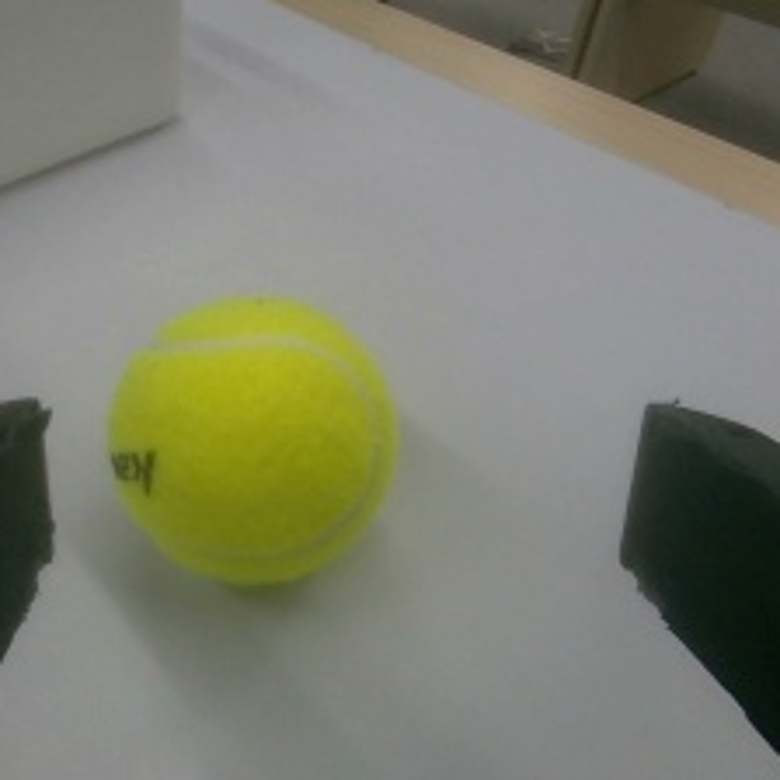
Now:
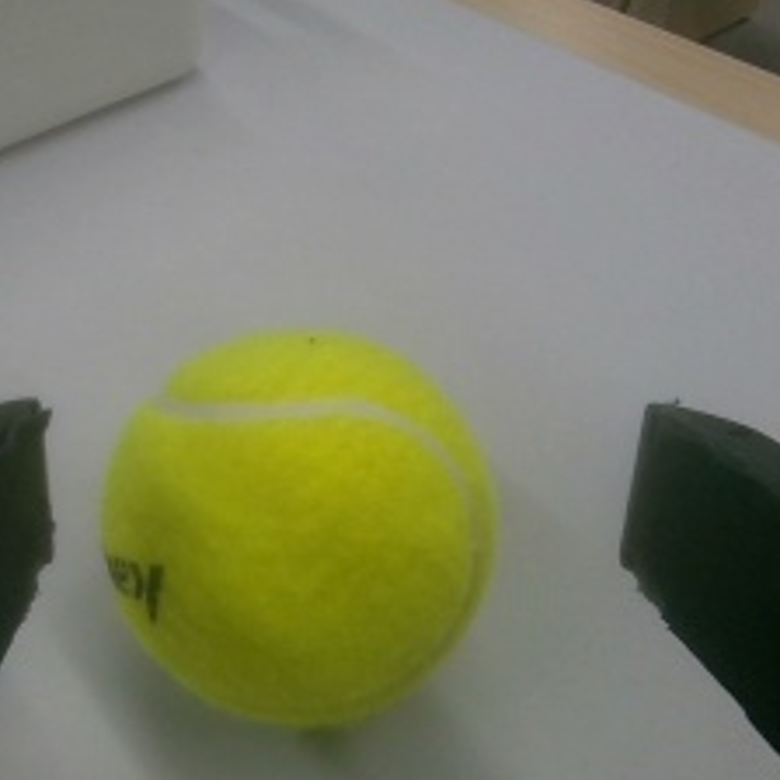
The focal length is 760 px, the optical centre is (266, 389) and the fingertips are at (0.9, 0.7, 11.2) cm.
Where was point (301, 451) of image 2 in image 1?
[249, 366]
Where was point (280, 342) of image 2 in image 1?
[238, 304]
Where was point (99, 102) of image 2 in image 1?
[95, 142]
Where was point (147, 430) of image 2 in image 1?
[143, 362]
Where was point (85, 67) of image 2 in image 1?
[84, 113]
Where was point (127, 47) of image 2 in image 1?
[119, 96]
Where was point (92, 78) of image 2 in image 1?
[89, 122]
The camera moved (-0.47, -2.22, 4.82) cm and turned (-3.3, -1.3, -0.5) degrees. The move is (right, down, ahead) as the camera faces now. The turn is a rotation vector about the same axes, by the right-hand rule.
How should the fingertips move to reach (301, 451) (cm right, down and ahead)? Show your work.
Same point in image 1: (249, 366)
Lens distortion: small
Without the rotation = (249, 366) rotated by (3.3, 1.3, 0.5) degrees = (267, 322)
Parallax in y = 322 - 451 = -129 px
Pixels from centre = 322 - 389 = -67 px
Depth = (focal length * move down - pixels from centre * move ahead) / parallax = (760 * (-2.22) - (-67) * 4.82) / (-129) = (-1687.2 - (-322.94)) / (-129) = -1364.26 / (-129) = 10.6 cm
Right of the camera = (x - centre x) * depth / focal length = (301 - 266) * 10.6 / 760 = 0.5 cm
Down from the camera = (y - centre y) * depth / focal length = (451 - 389) * 10.6 / 760 = 0.9 cm
Offset = (right, down, depth) - fingertips = (0.5, 0.9, 10.6) - (0.9, 0.7, 11.2) = (-0.4, 0.2, -0.6) cm
Is that point where the fingertips would close? yes
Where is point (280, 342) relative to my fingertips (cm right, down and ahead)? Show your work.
Same point in image 1: (238, 304)
Lens distortion: small
Without the rotation = (238, 304) rotated by (3.3, 1.3, 0.5) degrees = (256, 259)
Parallax in y = 259 - 342 = -83 px
Pixels from centre = 259 - 389 = -130 px
Depth = (focal length * move down - pixels from centre * move ahead) / parallax = (760 * (-2.22) - (-130) * 4.82) / (-83) = (-1687.2 - (-626.6)) / (-83) = -1060.6 / (-83) = 12.8 cm
Right of the camera = (x - centre x) * depth / focal length = (280 - 266) * 12.8 / 760 = 0.2 cm
Down from the camera = (y - centre y) * depth / focal length = (342 - 389) * 12.8 / 760 = -0.8 cm
Offset = (right, down, depth) - fingertips = (0.2, -0.8, 12.8) - (0.9, 0.7, 11.2) = (-0.7, -1.5, 1.6) cm
Is that point where the fingertips would close? no
